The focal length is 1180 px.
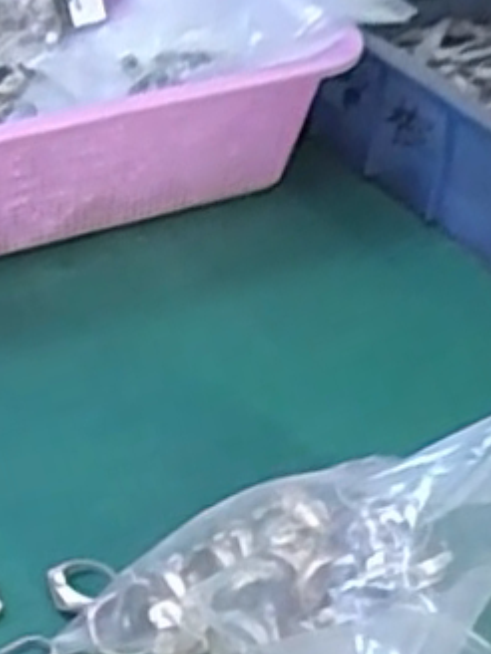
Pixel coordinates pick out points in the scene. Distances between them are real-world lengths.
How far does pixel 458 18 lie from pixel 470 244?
8.27 inches

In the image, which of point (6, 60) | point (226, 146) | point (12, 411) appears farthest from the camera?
point (6, 60)

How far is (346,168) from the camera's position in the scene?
0.610 metres

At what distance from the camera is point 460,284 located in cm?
55.1

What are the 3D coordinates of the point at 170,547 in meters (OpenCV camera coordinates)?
(-0.024, 0.071, 0.376)

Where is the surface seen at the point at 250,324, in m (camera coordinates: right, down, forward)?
(0.002, -0.001, 0.522)

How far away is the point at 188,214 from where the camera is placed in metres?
0.582

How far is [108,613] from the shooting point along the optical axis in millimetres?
374

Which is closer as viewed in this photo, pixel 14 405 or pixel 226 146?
pixel 14 405

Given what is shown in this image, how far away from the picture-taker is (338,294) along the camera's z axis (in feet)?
1.767

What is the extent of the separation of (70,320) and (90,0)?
9.20 inches

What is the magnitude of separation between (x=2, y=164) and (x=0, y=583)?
0.599 ft

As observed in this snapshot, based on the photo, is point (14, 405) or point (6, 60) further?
point (6, 60)

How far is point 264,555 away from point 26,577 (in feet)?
0.282

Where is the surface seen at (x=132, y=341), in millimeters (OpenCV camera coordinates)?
(-48, 6, 504)

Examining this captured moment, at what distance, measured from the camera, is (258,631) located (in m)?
0.361

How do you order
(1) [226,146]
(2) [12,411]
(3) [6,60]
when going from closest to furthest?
(2) [12,411] → (1) [226,146] → (3) [6,60]

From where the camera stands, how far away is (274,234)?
0.579m

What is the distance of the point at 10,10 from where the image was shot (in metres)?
0.651

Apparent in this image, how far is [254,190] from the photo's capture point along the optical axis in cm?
59.5

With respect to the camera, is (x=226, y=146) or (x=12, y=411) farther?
(x=226, y=146)

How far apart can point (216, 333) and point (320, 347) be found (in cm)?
4.5

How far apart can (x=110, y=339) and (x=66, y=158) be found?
0.079 metres
